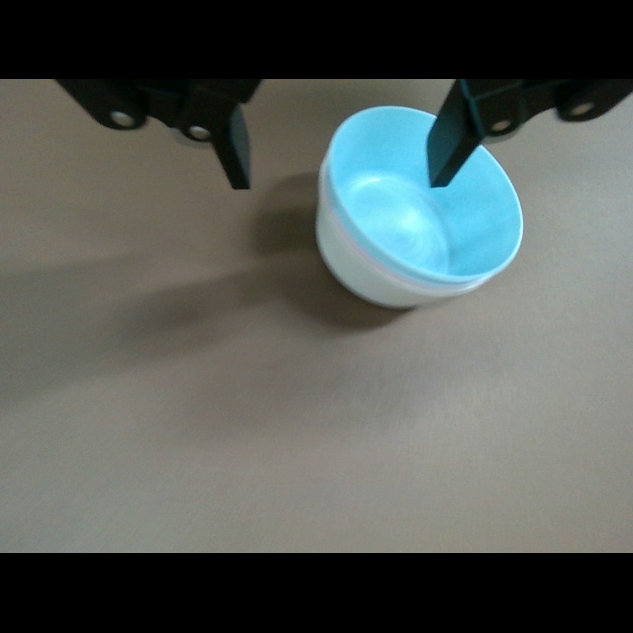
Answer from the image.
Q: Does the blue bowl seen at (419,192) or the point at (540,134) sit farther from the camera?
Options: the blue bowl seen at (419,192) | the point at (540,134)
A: the point at (540,134)
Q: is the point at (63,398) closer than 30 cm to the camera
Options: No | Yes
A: Yes
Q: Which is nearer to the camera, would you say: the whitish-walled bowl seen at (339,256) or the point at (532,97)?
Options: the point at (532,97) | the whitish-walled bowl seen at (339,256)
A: the point at (532,97)
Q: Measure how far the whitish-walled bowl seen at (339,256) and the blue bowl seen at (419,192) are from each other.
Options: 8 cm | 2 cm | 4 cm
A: 8 cm
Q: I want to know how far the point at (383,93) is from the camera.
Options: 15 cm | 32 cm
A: 32 cm
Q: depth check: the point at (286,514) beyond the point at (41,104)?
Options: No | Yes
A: No
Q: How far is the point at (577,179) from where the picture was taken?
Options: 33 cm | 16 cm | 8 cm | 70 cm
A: 33 cm
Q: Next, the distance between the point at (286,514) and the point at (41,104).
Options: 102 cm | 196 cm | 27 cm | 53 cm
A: 27 cm
